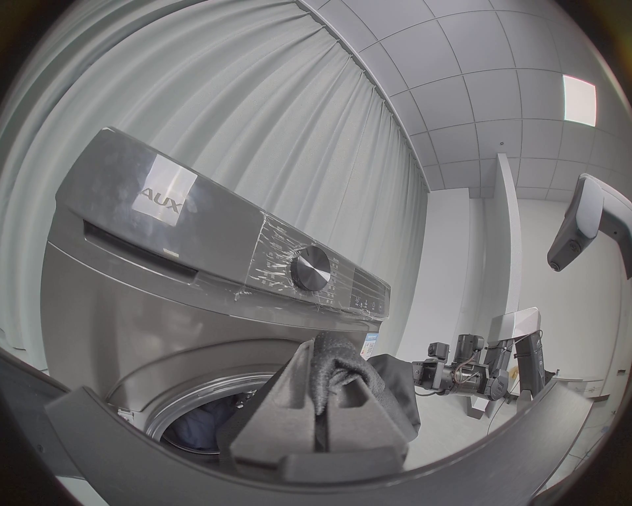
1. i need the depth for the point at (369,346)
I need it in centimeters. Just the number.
37.2
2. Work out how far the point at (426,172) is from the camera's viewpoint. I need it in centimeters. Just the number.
232.7
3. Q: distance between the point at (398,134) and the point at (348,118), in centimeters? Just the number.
109.8
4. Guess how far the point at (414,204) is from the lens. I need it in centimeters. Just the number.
205.5
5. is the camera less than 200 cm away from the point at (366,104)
Yes
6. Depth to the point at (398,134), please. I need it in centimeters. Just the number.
172.6
